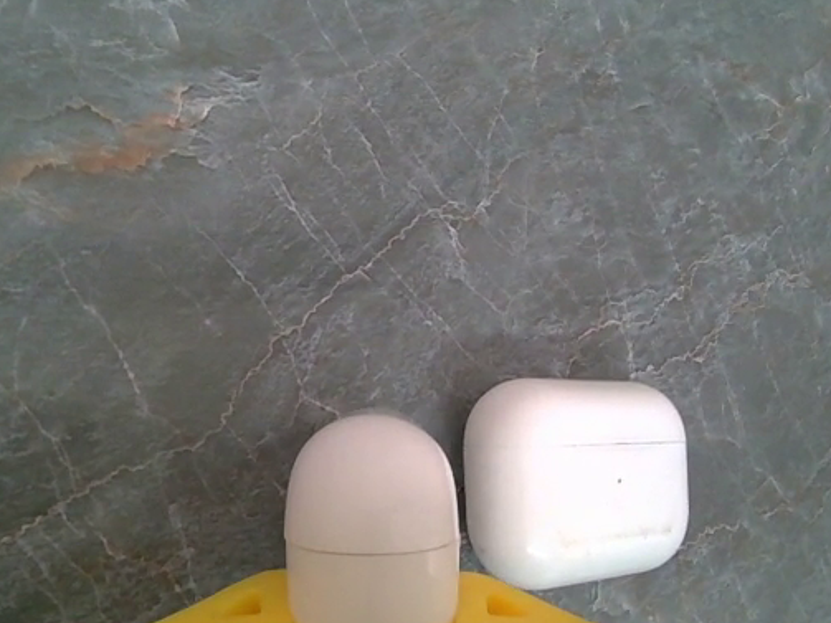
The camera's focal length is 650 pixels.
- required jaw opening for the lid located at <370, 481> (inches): 0.8
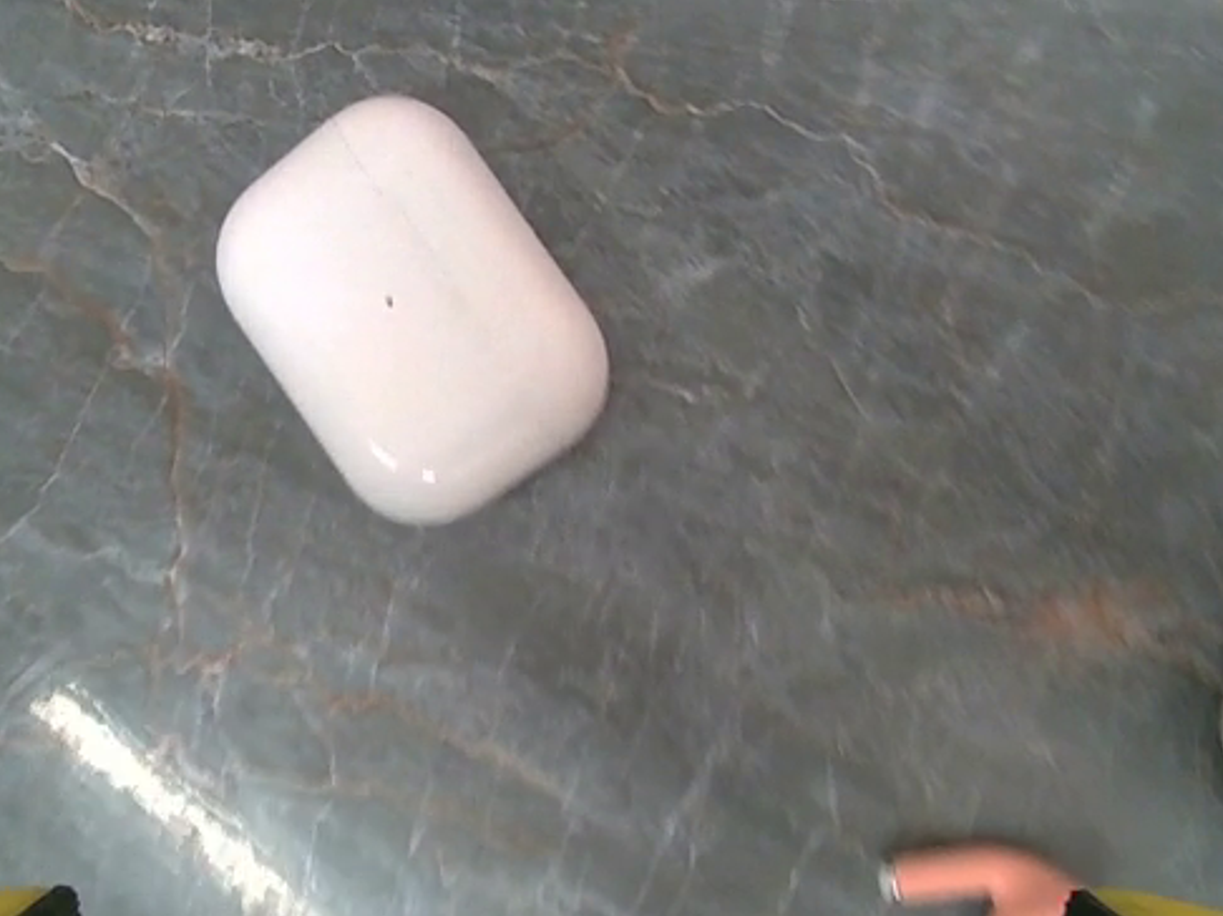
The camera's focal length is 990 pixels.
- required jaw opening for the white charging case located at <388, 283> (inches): 1.7
